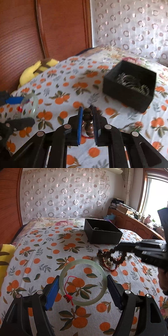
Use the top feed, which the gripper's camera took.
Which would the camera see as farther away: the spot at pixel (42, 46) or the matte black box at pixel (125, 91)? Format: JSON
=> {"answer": "spot at pixel (42, 46)"}
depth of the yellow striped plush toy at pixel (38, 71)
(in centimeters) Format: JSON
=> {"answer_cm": 54.9}
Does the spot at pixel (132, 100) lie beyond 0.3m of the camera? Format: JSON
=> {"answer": false}
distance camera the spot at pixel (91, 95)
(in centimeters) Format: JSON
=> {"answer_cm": 23.8}
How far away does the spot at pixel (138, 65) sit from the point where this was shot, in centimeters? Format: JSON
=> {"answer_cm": 23.9}
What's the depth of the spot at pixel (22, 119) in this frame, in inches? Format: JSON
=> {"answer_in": 4.3}
